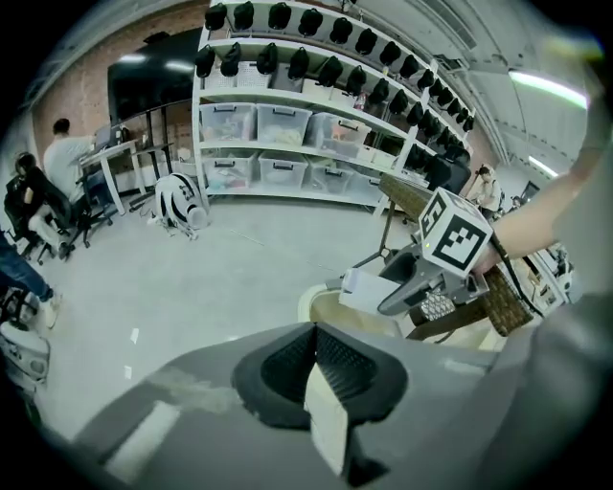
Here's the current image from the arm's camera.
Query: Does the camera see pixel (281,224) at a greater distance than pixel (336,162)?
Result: No.
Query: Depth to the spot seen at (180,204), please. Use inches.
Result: 31.8 inches.
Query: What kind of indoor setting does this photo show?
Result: A workshop or lab room
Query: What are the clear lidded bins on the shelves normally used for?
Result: They are used for storing and organising items.
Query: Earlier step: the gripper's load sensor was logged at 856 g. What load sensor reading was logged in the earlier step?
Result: 856 g
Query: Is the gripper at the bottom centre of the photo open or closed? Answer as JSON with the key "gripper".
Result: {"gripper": "closed"}
